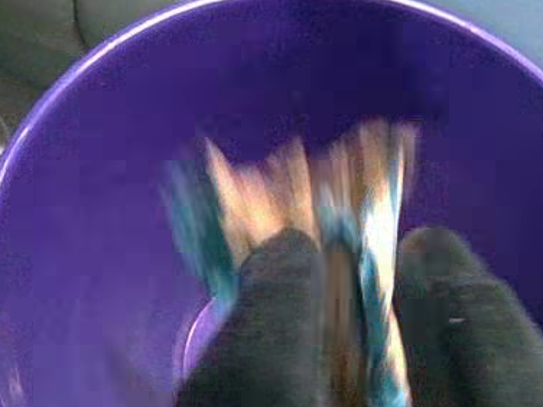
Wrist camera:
Does the spot at pixel (18, 6) or the spot at pixel (523, 143) sit farther from the camera?
Farther: the spot at pixel (18, 6)
Does the spot at pixel (12, 227) or the spot at pixel (303, 355) sit farther from the camera?
Farther: the spot at pixel (12, 227)
Estimate the distance between the camera and the spot at pixel (396, 59). Answer in mm.
That's 289 millimeters.
please estimate depth for the spot at pixel (98, 401)
Answer in mm.
About 282 millimeters from the camera.
From where this photo was taken, how far away is the spot at pixel (109, 98)? Answer in mm.
About 265 millimeters.
